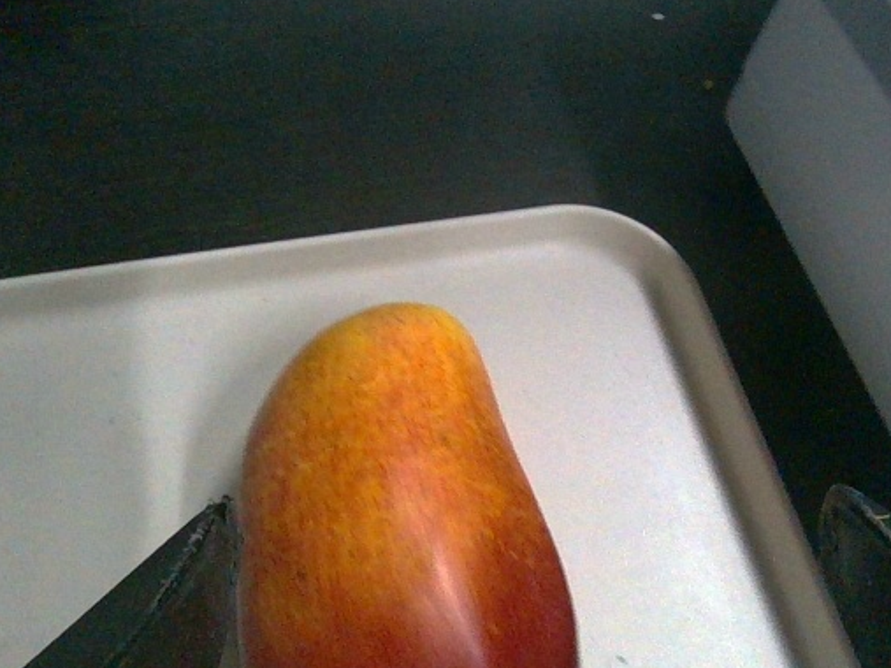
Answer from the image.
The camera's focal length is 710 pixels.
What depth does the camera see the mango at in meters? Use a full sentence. The range from the camera to the mango is 0.107 m.
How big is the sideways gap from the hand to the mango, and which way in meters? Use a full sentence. Centering the tool tip on the mango calls for a sideways translation of 0.017 m left.
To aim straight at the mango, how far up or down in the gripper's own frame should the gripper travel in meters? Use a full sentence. From the hand camera's perspective, the mango is offset from the gripper centerline by 0.017 m down.
